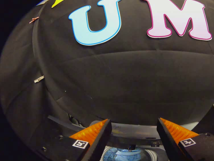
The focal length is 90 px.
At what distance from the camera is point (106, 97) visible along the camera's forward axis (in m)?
0.631

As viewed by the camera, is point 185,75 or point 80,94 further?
point 80,94

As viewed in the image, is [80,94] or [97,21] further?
[80,94]

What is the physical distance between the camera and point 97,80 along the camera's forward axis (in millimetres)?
579

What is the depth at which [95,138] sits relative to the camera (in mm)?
91

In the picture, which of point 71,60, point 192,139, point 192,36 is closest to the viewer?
point 192,139

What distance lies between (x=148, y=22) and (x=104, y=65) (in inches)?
13.09

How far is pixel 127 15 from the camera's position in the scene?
0.324 metres

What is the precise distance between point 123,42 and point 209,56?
45.9 centimetres

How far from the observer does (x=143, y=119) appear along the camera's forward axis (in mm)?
645

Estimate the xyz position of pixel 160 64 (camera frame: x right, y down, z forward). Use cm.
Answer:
(24.9, -9.2, 38.3)

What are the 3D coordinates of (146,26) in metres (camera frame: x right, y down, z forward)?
(0.150, -0.279, 0.321)

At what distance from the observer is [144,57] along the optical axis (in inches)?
15.78

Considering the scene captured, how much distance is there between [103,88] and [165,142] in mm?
528

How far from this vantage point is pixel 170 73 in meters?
0.384

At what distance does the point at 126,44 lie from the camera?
15.81 inches

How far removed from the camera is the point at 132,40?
37.9cm

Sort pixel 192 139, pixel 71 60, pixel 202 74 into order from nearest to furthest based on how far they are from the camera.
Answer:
1. pixel 192 139
2. pixel 202 74
3. pixel 71 60

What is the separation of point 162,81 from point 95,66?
1.236 feet

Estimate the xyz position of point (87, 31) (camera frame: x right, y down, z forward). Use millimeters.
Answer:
(-127, -295, 437)

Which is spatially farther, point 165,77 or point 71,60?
point 71,60

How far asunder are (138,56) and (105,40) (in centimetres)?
18.5

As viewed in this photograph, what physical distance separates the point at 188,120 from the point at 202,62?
590 mm
